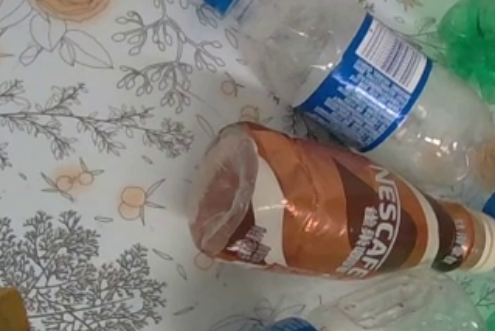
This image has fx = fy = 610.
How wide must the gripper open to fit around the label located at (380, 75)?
~55mm
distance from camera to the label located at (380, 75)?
~282mm
